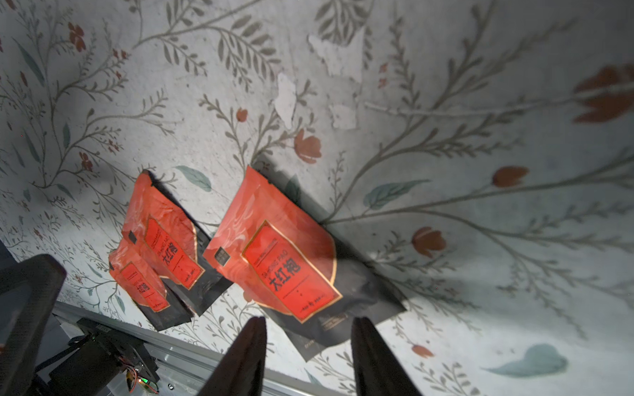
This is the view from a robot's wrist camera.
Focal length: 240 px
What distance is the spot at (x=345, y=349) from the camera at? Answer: Maybe 139mm.
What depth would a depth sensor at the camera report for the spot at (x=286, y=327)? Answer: I'd say 147mm.
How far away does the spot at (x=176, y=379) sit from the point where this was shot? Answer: Maybe 298mm.
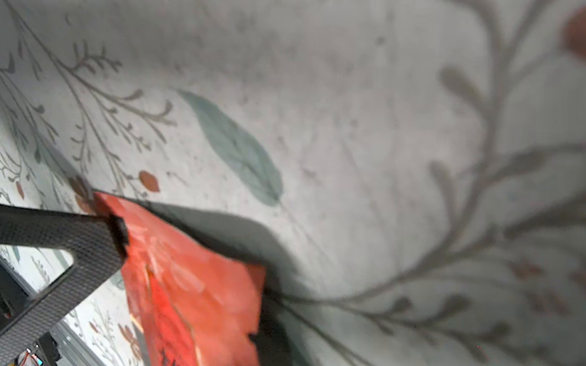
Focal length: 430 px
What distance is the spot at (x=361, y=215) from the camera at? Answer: Maybe 62mm.
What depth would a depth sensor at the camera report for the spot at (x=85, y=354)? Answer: I'd say 248mm.
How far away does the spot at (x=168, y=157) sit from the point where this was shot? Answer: Maybe 90mm.
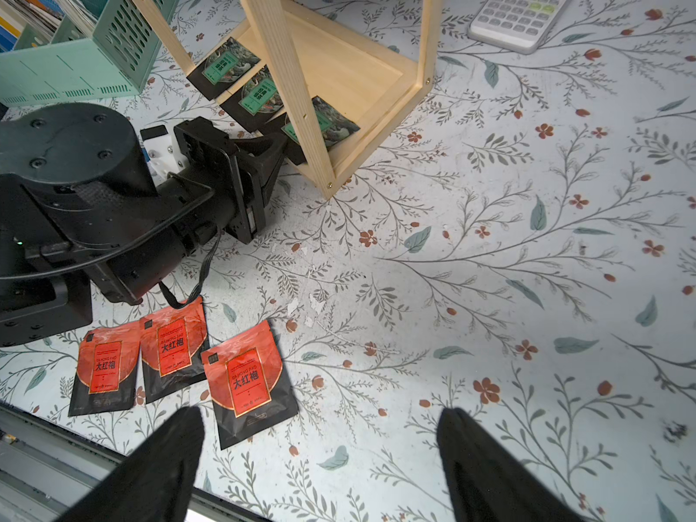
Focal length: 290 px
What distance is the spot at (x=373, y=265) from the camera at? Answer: Maybe 304mm.
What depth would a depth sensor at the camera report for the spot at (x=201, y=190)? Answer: I'd say 234mm.
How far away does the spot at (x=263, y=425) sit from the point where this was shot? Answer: Maybe 268mm.
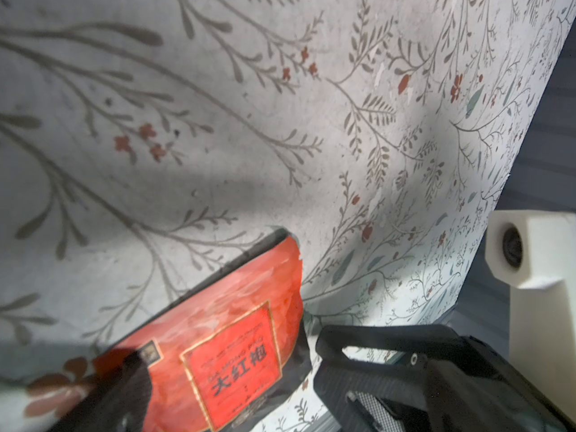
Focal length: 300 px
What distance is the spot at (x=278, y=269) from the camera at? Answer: Maybe 123mm.
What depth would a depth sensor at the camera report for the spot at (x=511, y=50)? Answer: I'd say 266mm.
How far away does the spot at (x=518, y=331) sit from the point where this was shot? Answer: Maybe 166mm.
